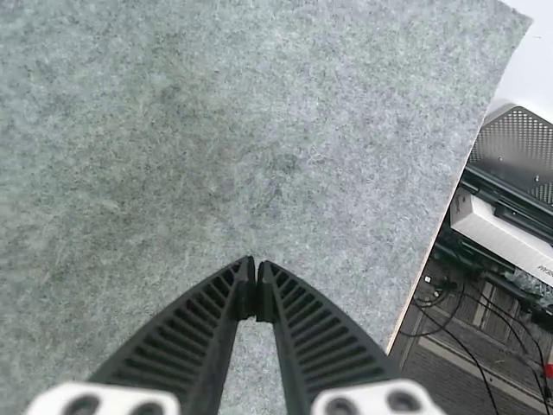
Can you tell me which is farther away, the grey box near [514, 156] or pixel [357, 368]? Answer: Probably the grey box near [514, 156].
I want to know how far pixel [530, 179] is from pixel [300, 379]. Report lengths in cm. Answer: Around 91.2cm.
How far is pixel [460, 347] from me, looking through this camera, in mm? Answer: Close to 1055mm.
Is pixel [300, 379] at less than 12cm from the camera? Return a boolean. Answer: True
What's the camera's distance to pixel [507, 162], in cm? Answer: 81.5cm from the camera.
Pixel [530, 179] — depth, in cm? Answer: The depth is 82.0cm.
